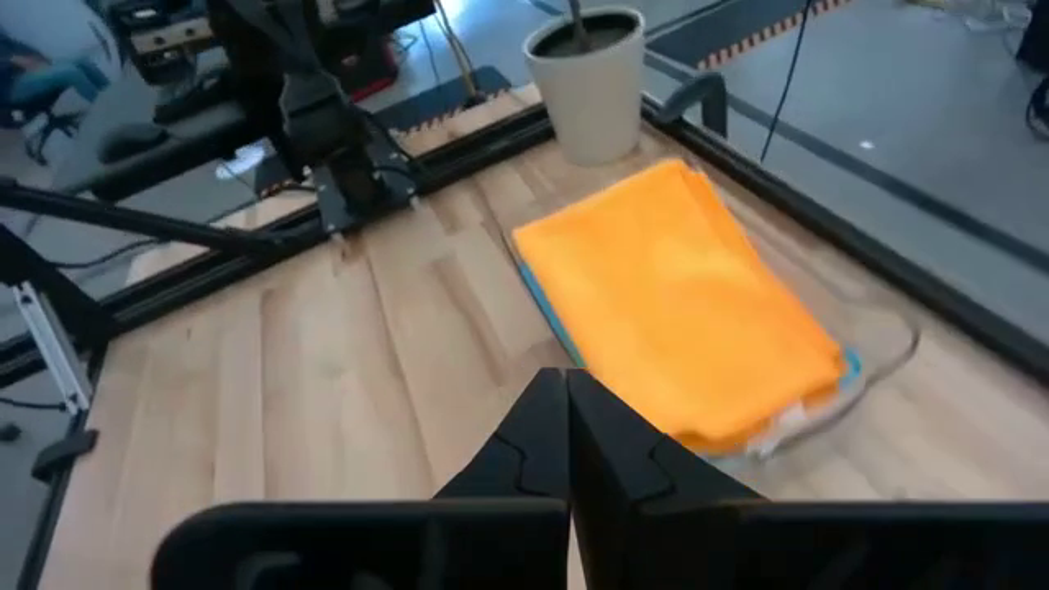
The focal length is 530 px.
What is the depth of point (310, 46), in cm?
38.4
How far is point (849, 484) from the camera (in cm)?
34.1
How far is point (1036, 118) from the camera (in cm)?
205.2
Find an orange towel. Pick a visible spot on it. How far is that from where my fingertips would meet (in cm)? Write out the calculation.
Where the fingertips would meet: pixel (572, 388), depth ≈ 10.9 cm
Orange towel: pixel (700, 341), depth ≈ 35.2 cm
Forward = object depth − fingertip depth = 35.2 − 10.9 = 24.3 cm
Right of the fingertips ≈ 10.9 cm
Down from the fingertips ≈ 1.1 cm
Straight-line distance = √(forward² + right² + down²) = √(24.3² + 10.9² + 1.1²) = 26.7 cm
